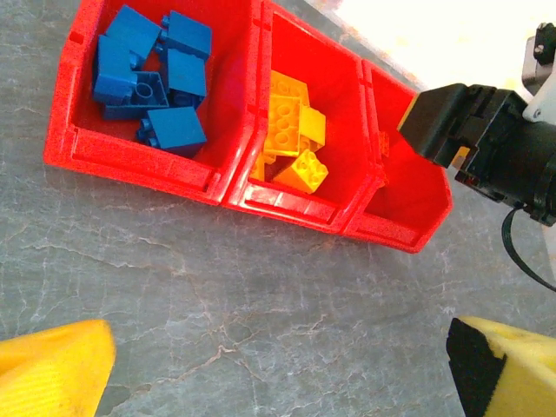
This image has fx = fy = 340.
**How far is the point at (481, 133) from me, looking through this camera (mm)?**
approximately 232 millimeters

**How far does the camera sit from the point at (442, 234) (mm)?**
approximately 479 millimeters

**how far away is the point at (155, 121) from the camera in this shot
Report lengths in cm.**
approximately 25.1 centimeters

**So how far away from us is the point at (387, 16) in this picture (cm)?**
approximately 51.2 centimeters

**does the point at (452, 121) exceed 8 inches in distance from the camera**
yes

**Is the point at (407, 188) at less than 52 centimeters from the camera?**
yes

